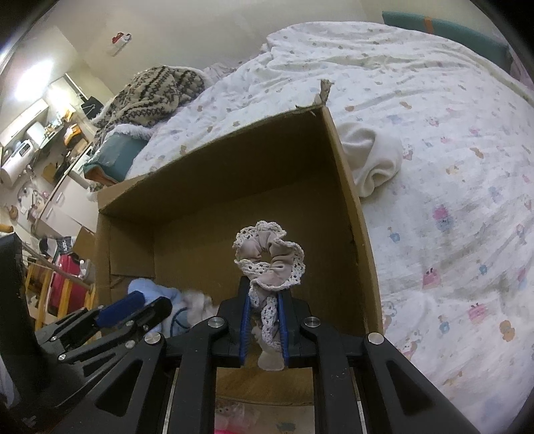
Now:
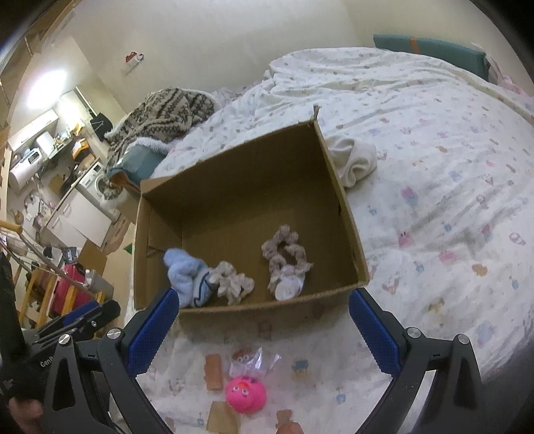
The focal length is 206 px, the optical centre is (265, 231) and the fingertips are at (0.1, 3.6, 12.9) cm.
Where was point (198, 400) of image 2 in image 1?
out of view
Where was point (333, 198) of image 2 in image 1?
[343, 213]
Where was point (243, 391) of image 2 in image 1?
out of view
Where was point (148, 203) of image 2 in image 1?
[106, 220]
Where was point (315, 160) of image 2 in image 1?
[322, 159]
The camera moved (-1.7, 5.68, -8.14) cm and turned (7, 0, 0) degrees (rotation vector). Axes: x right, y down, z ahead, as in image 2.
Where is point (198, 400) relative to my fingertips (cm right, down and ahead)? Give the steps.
Same point in image 1: out of view, so can't triangulate
Depth ≈ 19.0 cm
Right of the camera ≈ -8.7 cm
Down from the camera ≈ 22.1 cm
Offset = (right, down, depth) - fingertips = (-8.7, 22.1, 19.0) - (0.1, 3.6, 12.9) = (-8.8, 18.5, 6.1) cm
Between the fingers? no
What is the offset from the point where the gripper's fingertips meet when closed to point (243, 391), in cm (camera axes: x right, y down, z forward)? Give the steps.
Same point in image 1: out of view, so can't triangulate
Depth ≈ 15.4 cm
Right of the camera ≈ -2.1 cm
Down from the camera ≈ 15.5 cm
Offset = (right, down, depth) - fingertips = (-2.1, 15.5, 15.4) - (0.1, 3.6, 12.9) = (-2.2, 11.9, 2.5) cm
Between the fingers? no
